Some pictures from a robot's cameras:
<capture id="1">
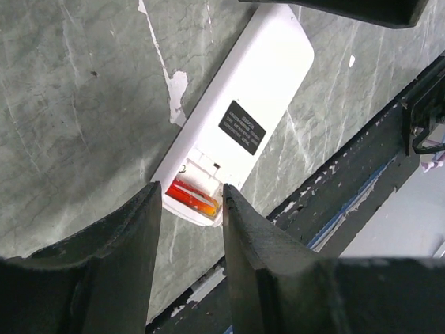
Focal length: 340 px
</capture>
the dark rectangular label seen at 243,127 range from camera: 194 mm.
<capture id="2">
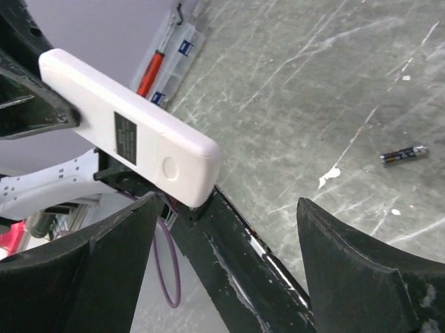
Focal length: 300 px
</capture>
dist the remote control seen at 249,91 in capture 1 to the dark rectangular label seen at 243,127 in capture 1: 20 mm.
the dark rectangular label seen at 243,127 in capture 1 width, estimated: 17 mm.
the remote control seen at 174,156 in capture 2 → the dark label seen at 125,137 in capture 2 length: 37 mm.
